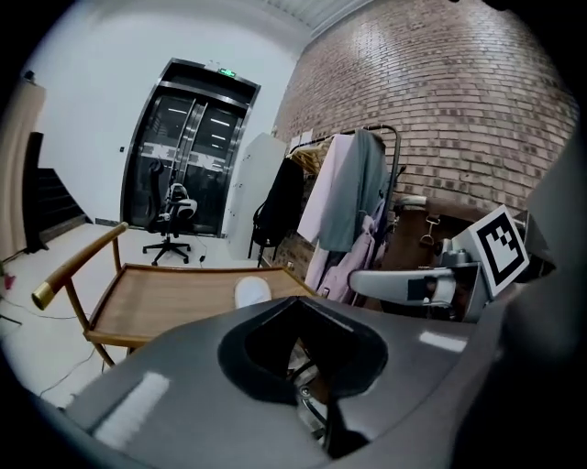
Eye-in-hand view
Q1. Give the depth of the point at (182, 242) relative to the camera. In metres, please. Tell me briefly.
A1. That's 1.91 meters.

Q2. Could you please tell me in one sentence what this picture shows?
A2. It is a wide-angle view of a room with a folding-style table or chair with a brown surface, a rack of clothes against a brick wall, and glass doors at the back.

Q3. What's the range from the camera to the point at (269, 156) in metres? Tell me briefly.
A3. 1.74 meters or so.

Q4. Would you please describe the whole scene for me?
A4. The scene is an indoor space with a white wall, a brick wall and dark glass doors under a green sign. Clothes in black, pink and grey-green tones hang on a rack, and a wheeled office chair stands near the doors. In the foreground there is a brown surface with a white rounded object on it, next to grey parts of the gripper.

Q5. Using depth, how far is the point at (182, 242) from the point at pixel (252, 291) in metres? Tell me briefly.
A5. Estimated: 2.30 meters.

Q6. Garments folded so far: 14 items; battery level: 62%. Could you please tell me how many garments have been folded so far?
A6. So far, 14 garments have been folded.

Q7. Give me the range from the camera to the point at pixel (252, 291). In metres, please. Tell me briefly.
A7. Somewhere near 0.38 meters.

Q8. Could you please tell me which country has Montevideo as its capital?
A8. Uruguay

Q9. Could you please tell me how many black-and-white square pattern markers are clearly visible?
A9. There is one black-and-white square pattern marker clearly visible.

